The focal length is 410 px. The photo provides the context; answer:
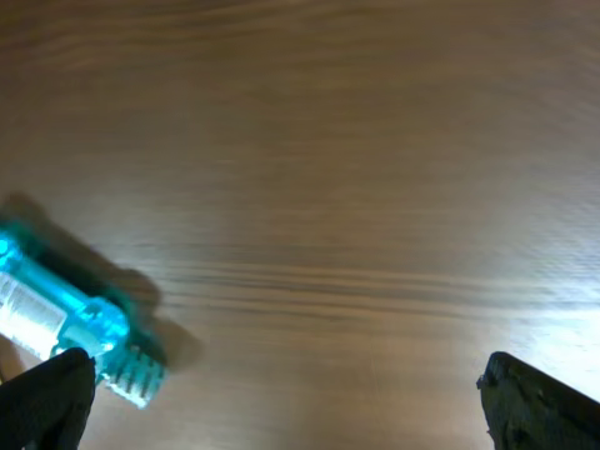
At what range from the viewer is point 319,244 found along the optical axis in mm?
242

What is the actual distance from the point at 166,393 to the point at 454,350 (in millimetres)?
221

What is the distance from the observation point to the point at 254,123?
22.3 centimetres

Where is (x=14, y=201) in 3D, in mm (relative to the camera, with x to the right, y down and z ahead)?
(-204, -17, 281)

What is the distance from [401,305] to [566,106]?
133mm

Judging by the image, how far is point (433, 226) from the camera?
0.223m

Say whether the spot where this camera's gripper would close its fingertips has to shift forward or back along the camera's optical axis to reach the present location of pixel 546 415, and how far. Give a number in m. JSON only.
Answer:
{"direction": "back", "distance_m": 0.022}

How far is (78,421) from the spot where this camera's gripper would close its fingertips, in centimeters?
4.7

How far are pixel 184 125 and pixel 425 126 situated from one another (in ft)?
0.436

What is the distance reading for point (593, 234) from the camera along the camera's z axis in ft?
0.680

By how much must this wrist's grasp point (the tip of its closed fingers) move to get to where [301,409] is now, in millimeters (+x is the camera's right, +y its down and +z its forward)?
(5, 100, 201)

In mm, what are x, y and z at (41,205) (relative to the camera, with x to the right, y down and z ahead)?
(-181, -14, 277)

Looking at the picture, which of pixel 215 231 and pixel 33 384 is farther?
pixel 215 231

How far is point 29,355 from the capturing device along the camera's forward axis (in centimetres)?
34.3

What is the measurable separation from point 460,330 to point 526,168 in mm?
101

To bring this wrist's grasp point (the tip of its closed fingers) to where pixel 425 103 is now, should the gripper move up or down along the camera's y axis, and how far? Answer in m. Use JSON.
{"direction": "up", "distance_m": 0.094}

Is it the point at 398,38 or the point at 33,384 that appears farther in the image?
the point at 398,38

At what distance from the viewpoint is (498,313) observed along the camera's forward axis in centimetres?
23.4

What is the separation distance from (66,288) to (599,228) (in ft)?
1.070

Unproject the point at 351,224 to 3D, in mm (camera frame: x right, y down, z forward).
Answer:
(29, 0, 233)

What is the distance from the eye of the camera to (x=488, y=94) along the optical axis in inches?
7.62

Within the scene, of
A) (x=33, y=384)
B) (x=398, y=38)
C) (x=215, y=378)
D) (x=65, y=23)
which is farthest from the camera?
(x=215, y=378)

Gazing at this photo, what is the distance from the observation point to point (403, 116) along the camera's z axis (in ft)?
0.674

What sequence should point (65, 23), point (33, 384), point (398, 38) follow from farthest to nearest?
point (65, 23) → point (398, 38) → point (33, 384)

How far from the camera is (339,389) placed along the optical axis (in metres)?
0.281

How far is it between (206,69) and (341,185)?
9.7 cm
